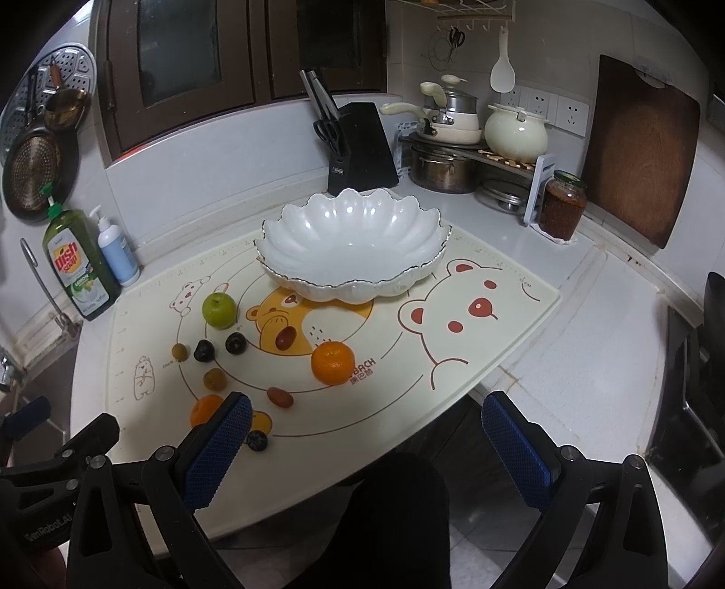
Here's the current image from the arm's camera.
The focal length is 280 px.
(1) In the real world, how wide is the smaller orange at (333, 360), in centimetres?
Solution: 4.5 centimetres
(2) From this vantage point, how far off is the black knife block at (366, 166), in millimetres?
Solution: 591 millimetres
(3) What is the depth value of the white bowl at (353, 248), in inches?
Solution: 18.3 inches
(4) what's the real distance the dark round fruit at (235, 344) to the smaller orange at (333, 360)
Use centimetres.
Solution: 12.8 centimetres
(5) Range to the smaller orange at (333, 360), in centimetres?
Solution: 27.4 centimetres
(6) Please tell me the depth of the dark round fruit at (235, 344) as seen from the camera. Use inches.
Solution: 12.0 inches
